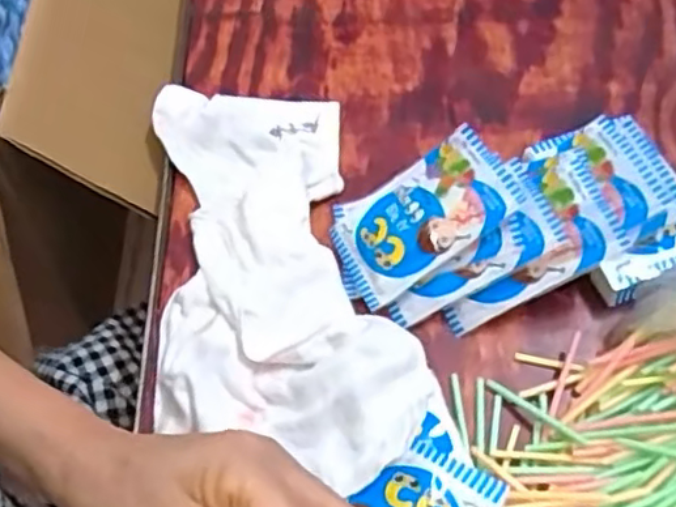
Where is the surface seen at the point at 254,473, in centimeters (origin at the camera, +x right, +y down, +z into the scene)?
(-3.3, 8.6, 29.9)

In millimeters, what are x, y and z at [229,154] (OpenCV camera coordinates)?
(-71, -64, 504)

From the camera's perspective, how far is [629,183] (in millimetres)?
441

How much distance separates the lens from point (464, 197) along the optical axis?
1.452 ft

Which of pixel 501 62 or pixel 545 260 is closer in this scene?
pixel 545 260

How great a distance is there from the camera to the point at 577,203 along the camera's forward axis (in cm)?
44.1

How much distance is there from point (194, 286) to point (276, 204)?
7.1 centimetres

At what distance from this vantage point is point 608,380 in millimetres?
419

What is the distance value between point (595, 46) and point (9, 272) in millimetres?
423

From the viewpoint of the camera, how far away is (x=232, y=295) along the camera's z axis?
1.465 ft

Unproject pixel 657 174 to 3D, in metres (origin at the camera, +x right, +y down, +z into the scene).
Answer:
(0.171, -0.042, 0.437)

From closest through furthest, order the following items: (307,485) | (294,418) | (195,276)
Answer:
(307,485), (294,418), (195,276)

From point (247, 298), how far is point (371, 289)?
71 mm

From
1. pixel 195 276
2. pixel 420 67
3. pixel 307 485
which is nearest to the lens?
pixel 307 485

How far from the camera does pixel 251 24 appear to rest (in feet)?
1.868

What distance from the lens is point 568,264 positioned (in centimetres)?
42.9

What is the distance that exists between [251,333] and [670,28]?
36.7 cm

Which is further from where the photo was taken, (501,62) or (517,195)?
(501,62)

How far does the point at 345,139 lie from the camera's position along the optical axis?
1.696 feet

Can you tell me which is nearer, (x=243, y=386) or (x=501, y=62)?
(x=243, y=386)

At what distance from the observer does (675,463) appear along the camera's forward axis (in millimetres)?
380

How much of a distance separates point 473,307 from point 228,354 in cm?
14.0
